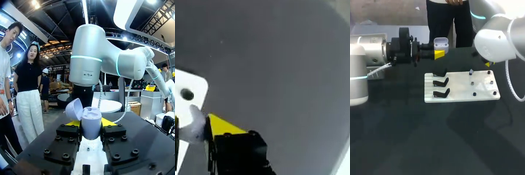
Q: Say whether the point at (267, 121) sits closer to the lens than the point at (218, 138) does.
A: No.
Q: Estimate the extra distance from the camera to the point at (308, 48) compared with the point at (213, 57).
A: 8 cm.
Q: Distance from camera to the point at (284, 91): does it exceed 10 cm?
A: Yes.
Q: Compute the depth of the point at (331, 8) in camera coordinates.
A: 29 cm.
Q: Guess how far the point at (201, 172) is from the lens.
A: 19 cm.
